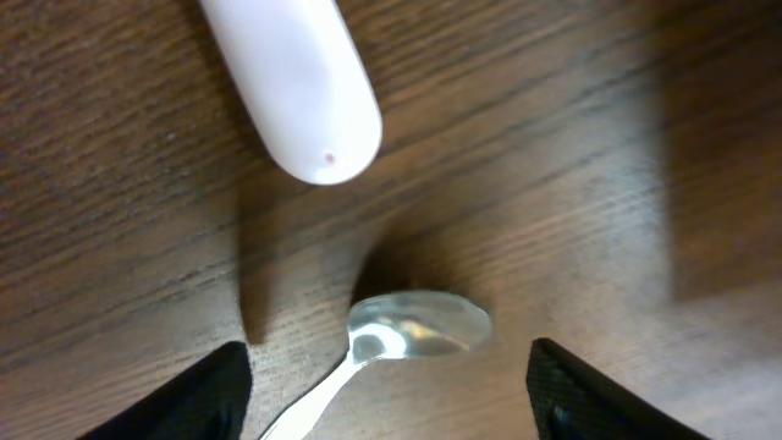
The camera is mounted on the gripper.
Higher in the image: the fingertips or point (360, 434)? In the image, the fingertips appear higher than point (360, 434).
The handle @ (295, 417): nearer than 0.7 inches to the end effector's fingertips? No
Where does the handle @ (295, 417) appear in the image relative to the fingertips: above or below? The handle @ (295, 417) appears below the fingertips in the image.
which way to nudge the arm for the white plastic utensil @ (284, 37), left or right Should be left.
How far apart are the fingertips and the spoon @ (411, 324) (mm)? 10 millimetres away.
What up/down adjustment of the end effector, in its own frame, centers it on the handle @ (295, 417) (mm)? Move 29 millimetres down.
